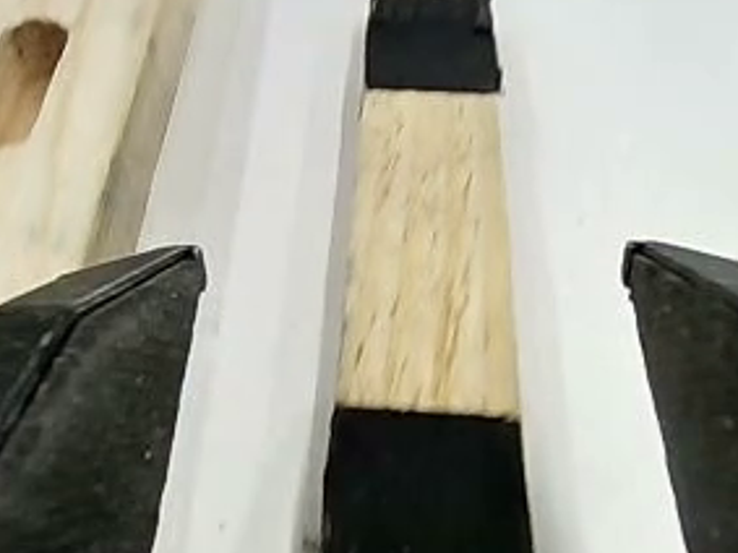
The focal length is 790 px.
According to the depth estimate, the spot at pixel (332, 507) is 0.104 meters from the camera.
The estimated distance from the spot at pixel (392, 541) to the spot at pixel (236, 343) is 0.041 meters.
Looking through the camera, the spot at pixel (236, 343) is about 0.126 meters away.
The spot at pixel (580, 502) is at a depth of 0.111 meters.
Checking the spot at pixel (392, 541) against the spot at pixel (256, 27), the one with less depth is the spot at pixel (392, 541).
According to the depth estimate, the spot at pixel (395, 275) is 0.122 meters from the camera.
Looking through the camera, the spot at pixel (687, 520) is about 0.082 meters away.
